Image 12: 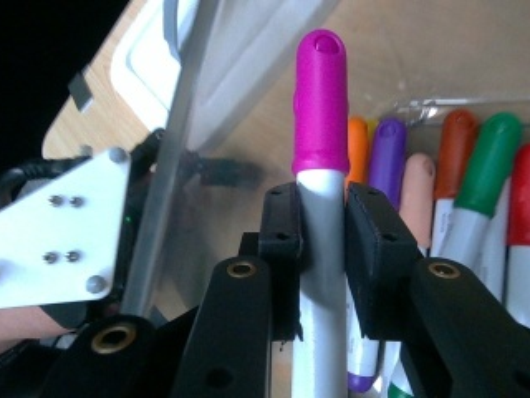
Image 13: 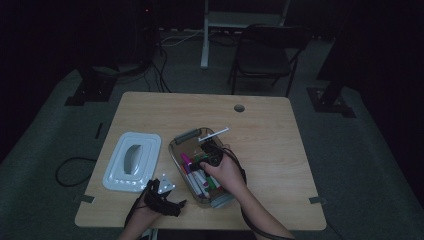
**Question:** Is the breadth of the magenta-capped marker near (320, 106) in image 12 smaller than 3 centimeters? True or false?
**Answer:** true

